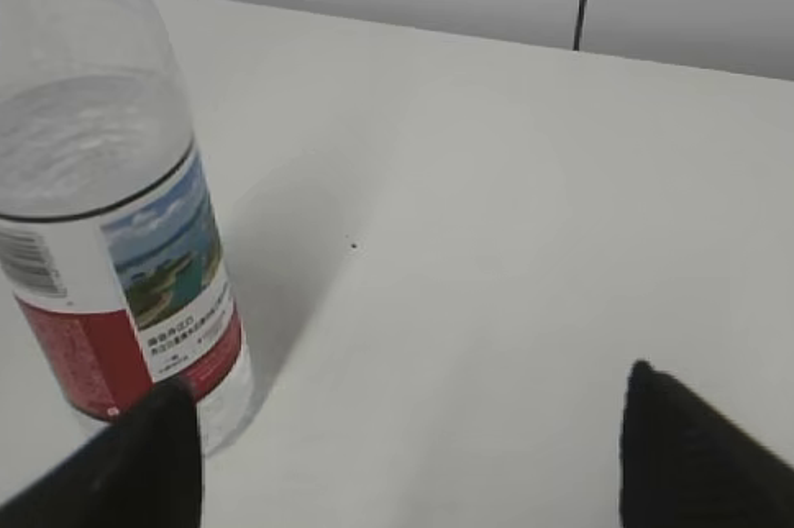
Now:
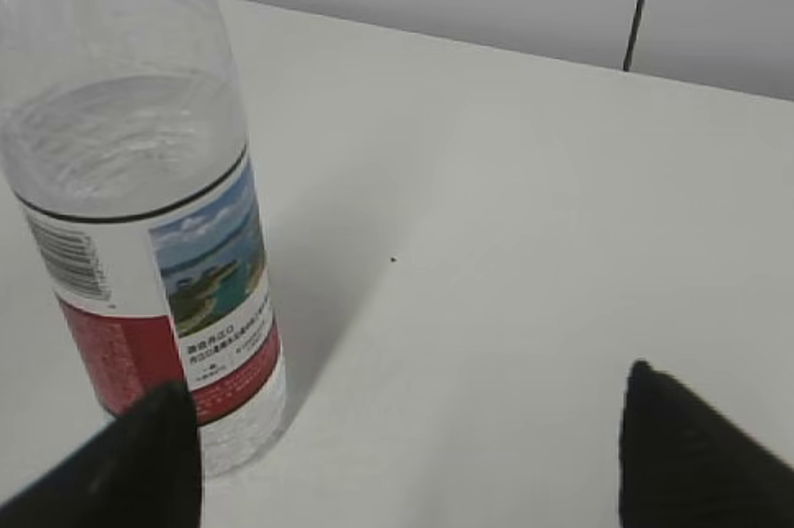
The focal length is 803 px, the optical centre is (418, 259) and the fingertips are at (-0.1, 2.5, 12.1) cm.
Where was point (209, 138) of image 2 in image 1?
[156, 134]
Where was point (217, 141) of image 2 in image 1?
[164, 136]
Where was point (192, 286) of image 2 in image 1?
[148, 279]
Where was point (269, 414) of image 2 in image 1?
[236, 401]
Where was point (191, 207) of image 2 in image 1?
[141, 202]
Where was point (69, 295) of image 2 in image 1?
[27, 295]
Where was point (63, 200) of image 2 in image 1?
[13, 202]
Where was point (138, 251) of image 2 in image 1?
[91, 248]
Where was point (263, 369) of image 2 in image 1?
[227, 358]
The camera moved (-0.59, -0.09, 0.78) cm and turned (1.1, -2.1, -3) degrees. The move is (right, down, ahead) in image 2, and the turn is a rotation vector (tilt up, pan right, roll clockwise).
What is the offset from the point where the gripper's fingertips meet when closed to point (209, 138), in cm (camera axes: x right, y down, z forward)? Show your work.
Match in image 1: (156, 134)
Lens distortion: small
With the camera's turn undone = (156, 134) rotated by (-1.1, 2.1, 3) degrees = (195, 138)
Disparity in x = 195 - 209 = -14 px
Pixels from centre = 195 - 418 = -223 px
Depth = (focal length · move right - pixels from centre · move ahead) / disparity = (803 · (-0.59) - (-223) · 0.78) / (-14) = (-473.77 - (-173.94)) / (-14) = -299.83 / (-14) = 21.4 cm
Right of the camera = (x - centre x) · depth / focal length = (209 - 418) · 21.4 / 803 = -5.6 cm
Down from the camera = (y - centre y) · depth / focal length = (138 - 259) · 21.4 / 803 = -3.2 cm
From the fingertips = (right, down, depth) - fingertips = (-5.6, -3.2, 21.4) - (-0.1, 2.5, 12.1) = (-5.5, -5.7, 9.3) cm
Is that point where the fingertips would close? no
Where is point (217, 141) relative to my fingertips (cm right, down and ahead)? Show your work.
Match in image 1: (164, 136)
Lens distortion: small
With the camera's turn undone = (164, 136) rotated by (-1.1, 2.1, 3) degrees = (203, 141)
Disparity in x = 203 - 217 = -14 px
Pixels from centre = 203 - 418 = -215 px
Depth = (focal length · move right - pixels from centre · move ahead) / disparity = (803 · (-0.59) - (-215) · 0.78) / (-14) = (-473.77 - (-167.7)) / (-14) = -306.07 / (-14) = 21.9 cm
Right of the camera = (x - centre x) · depth / focal length = (217 - 418) · 21.9 / 803 = -5.5 cm
Down from the camera = (y - centre y) · depth / focal length = (141 - 259) · 21.9 / 803 = -3.2 cm
From the fingertips = (right, down, depth) - fingertips = (-5.5, -3.2, 21.9) - (-0.1, 2.5, 12.1) = (-5.4, -5.7, 9.8) cm
Is that point where the fingertips would close? no
